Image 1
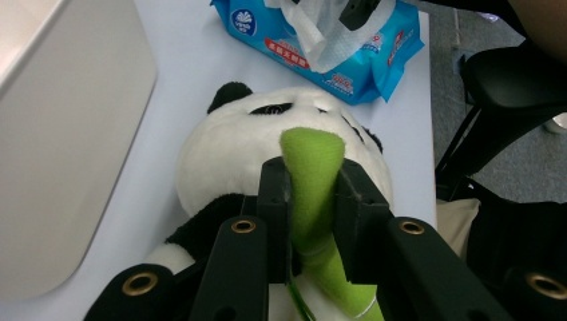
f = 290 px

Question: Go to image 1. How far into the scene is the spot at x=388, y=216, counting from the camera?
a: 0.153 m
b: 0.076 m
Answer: b: 0.076 m

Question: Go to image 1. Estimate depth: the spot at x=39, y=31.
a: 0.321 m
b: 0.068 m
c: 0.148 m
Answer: c: 0.148 m

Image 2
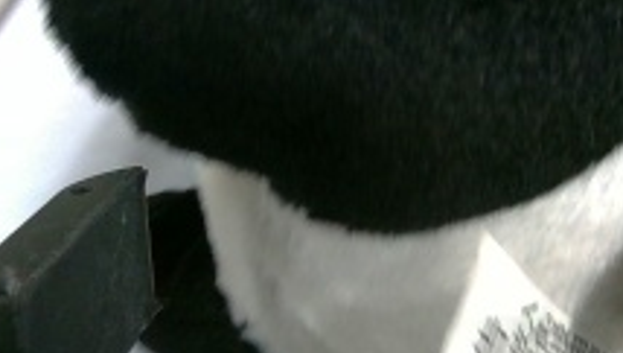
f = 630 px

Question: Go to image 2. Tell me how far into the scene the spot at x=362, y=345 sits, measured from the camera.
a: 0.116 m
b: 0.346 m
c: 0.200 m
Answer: a: 0.116 m

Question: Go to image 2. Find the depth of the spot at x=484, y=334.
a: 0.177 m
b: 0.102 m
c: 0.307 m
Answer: b: 0.102 m

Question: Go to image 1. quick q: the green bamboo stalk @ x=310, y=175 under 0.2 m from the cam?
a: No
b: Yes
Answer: b: Yes

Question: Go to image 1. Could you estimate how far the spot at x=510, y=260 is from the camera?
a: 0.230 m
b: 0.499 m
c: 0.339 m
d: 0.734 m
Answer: c: 0.339 m

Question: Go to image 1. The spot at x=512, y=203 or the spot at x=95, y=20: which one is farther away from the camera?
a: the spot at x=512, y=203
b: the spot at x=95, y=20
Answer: a: the spot at x=512, y=203

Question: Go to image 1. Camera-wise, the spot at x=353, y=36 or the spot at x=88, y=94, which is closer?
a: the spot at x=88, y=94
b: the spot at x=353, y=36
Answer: a: the spot at x=88, y=94

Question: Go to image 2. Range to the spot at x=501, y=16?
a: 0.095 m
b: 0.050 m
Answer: a: 0.095 m

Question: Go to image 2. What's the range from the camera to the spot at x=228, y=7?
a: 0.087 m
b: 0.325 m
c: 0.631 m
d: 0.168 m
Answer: a: 0.087 m

